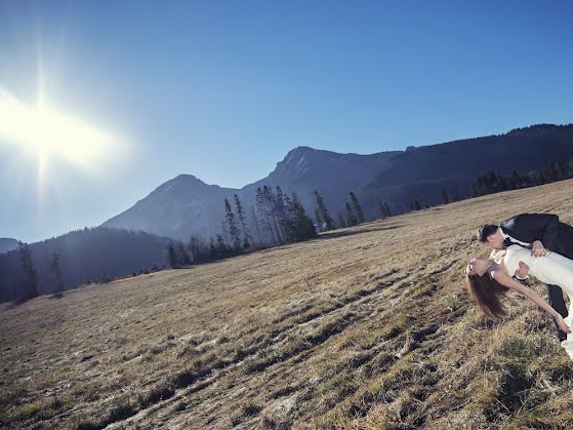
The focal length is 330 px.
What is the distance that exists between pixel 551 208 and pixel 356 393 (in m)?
29.7

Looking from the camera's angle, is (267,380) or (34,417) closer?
(267,380)

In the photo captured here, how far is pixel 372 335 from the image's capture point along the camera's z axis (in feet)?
30.7

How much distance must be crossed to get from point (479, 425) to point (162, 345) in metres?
17.0

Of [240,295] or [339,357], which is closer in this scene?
[339,357]

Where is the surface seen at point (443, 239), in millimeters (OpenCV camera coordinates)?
(12554, 2077, 24186)

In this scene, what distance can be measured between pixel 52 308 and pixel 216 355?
5483cm

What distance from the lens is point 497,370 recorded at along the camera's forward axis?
4869 millimetres

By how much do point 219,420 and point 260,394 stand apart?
1077mm

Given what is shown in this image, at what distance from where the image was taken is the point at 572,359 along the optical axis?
434 centimetres

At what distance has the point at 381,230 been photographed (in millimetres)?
60281

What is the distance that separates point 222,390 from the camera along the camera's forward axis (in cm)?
1029

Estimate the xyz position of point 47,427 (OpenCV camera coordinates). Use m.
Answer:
(-7.52, 7.05, 12.23)

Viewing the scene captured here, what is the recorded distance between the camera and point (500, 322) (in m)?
6.80

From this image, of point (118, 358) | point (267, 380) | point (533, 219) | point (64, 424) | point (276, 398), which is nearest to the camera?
point (533, 219)

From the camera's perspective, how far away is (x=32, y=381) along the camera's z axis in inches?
751

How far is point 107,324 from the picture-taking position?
102 ft

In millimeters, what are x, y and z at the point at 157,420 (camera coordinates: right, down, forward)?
(-3461, 5871, 9962)

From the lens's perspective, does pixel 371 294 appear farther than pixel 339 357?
Yes

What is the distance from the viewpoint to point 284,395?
8038mm

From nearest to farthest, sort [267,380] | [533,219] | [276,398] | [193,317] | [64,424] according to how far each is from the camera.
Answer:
[533,219] < [276,398] < [267,380] < [64,424] < [193,317]

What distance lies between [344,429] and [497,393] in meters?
2.52

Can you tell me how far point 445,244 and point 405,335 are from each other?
14.6 m
